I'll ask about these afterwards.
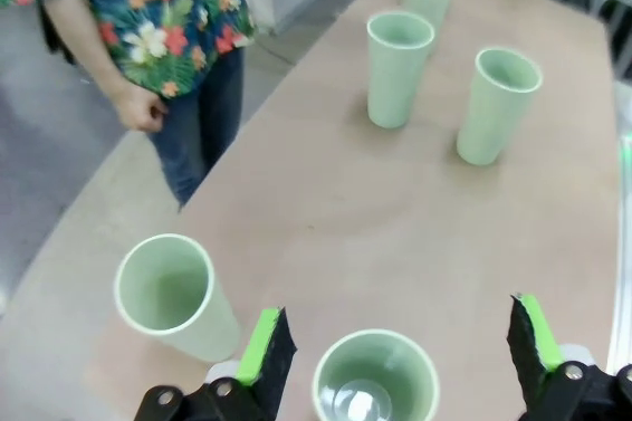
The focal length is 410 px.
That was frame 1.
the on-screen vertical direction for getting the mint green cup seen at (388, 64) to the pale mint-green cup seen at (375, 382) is down
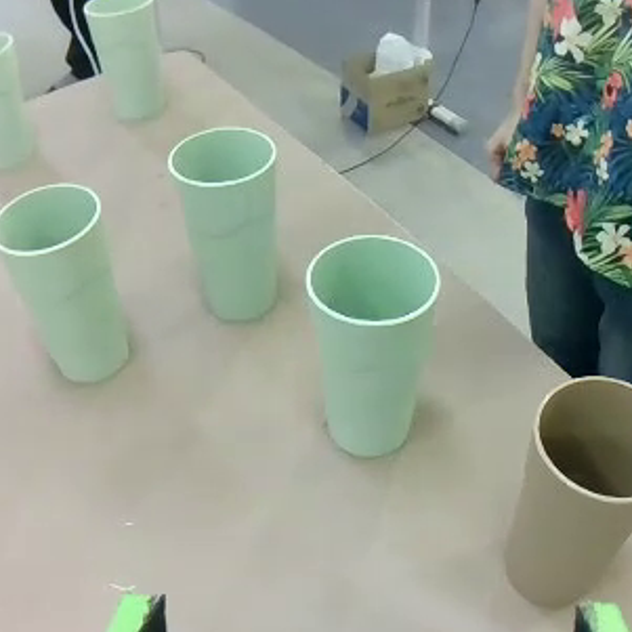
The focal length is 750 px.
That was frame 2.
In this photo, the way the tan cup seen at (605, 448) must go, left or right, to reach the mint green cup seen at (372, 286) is left.
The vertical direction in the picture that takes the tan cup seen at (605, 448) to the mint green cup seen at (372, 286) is up.
